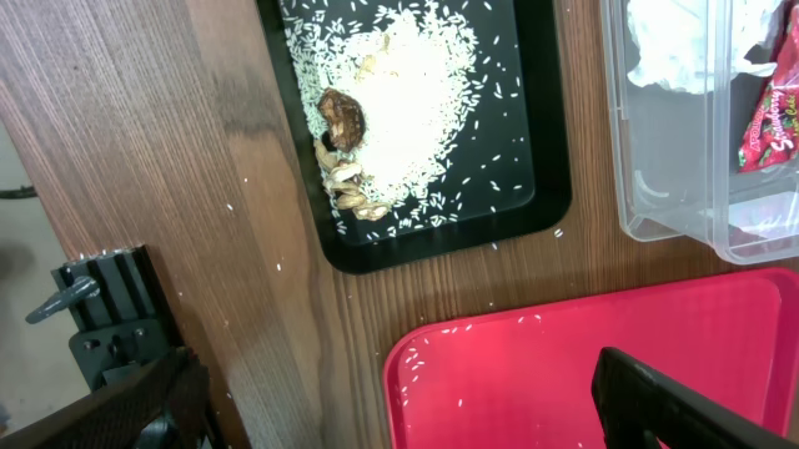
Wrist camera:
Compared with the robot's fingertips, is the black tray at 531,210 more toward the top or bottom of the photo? top
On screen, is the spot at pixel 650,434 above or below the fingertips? below
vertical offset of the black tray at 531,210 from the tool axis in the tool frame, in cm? down 6.5 cm
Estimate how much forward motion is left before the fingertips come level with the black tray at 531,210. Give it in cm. 23.9 cm
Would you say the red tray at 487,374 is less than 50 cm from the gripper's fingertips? yes
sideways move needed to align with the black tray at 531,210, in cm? right 10.9 cm
